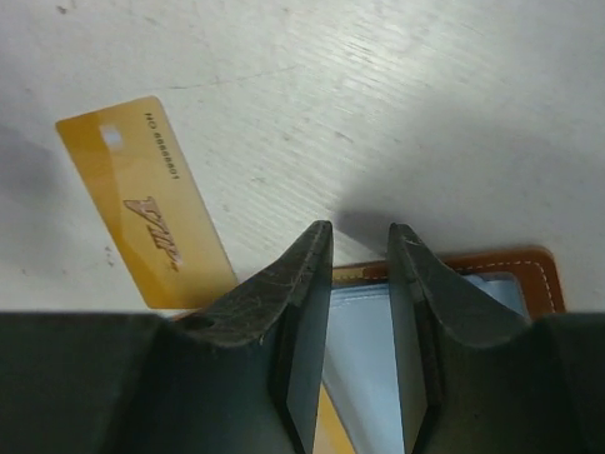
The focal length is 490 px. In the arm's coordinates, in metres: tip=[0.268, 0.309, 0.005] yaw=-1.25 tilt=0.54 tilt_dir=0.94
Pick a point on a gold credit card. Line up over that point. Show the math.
Gold credit card: pixel (126, 154)
Going straight down, the gripper lands at: (365, 225)
Offset right in the picture ≈ -0.091 m
Offset up in the picture ≈ 0.010 m
Picture right, in the arm's axes = (cos(yaw), sin(yaw)) = (cos(-1.25), sin(-1.25)) = (0.315, -0.949)
Picture up, in the arm's axes = (-sin(yaw), cos(yaw)) = (0.949, 0.315)
Move = offset right × picture right + offset up × picture up = -0.091 × (0.315, -0.949) + 0.010 × (0.949, 0.315) = (-0.019, 0.090) m
Goal = tip + move = (0.268, 0.309) + (-0.019, 0.090) = (0.249, 0.399) m
Length of the move = √((-0.019)² + 0.090²) = 0.092 m
Already lined up (within 0.02 m)? 0.092 ≥ 0.02, so no
